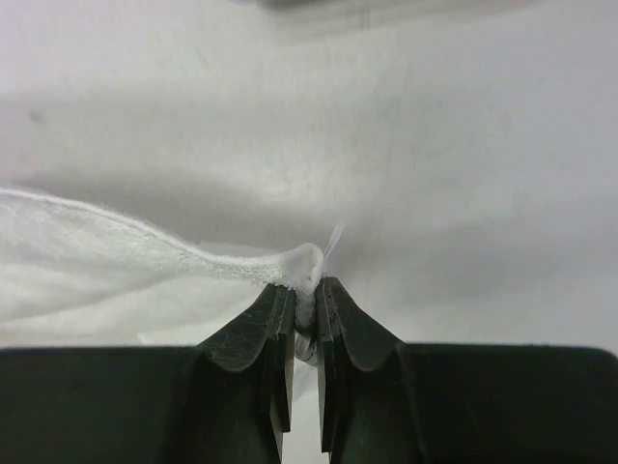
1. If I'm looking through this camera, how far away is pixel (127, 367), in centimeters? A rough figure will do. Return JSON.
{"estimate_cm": 3}
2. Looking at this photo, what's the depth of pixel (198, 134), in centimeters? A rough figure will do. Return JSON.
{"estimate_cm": 40}
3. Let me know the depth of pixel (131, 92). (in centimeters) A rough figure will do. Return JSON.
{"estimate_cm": 41}
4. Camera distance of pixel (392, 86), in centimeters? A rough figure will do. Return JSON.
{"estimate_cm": 36}
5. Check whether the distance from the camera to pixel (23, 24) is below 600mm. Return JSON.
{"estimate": true}
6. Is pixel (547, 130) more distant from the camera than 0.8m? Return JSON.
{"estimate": false}
